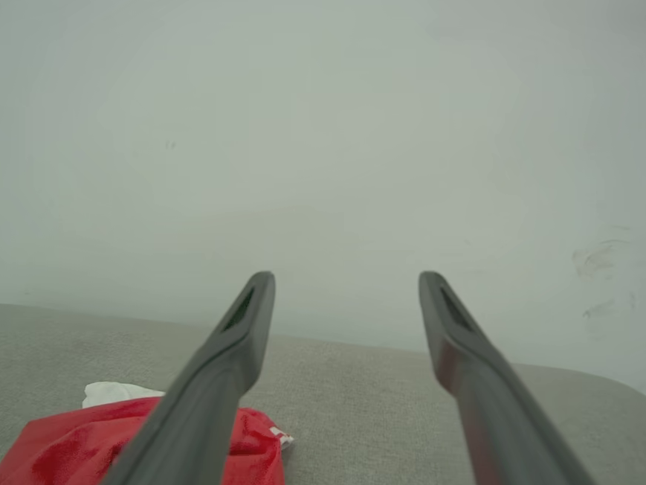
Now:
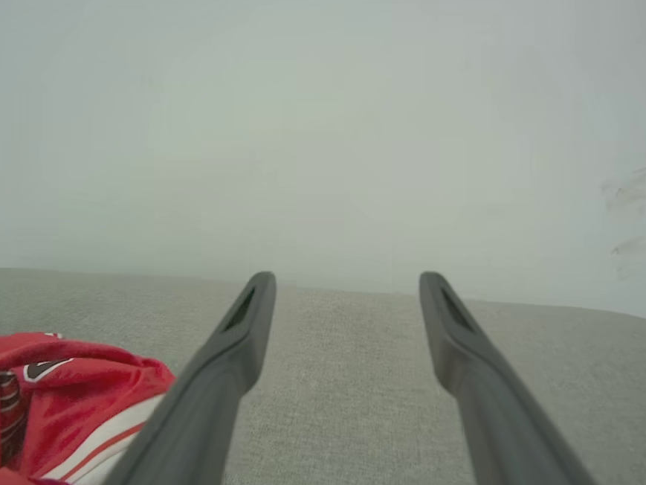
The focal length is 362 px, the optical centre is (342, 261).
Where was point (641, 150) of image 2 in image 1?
[605, 225]
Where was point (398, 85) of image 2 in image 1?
[391, 159]
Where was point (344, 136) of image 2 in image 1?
[341, 200]
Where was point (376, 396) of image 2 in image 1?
[362, 447]
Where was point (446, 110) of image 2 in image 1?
[433, 183]
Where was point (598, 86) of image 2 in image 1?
[566, 169]
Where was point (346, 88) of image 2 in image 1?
[345, 159]
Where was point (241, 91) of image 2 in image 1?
[250, 156]
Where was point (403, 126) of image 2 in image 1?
[394, 195]
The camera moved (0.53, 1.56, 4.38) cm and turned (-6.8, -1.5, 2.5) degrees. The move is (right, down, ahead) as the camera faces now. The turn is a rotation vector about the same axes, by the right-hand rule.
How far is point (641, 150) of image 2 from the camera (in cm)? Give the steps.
Same point in image 1: (605, 225)
Lens distortion: too large to triangulate
Estimated depth: about 49.7 cm
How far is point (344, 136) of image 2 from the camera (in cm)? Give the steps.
Same point in image 1: (341, 200)
Lens distortion: small
Corrected for the turn = (341, 200) rotated by (6.8, 1.5, -2.5) degrees = (347, 155)
Parallax in y = 155 - 136 = 19 px
Pixels from centre = 155 - 261 = -106 px
Depth = (focal length * move down - pixels from centre * move ahead) / parallax = (362 * 1.56 - (-106) * 4.38) / 19 = (564.72 - (-464.28)) / 19 = 1029 / 19 = 54.2 cm
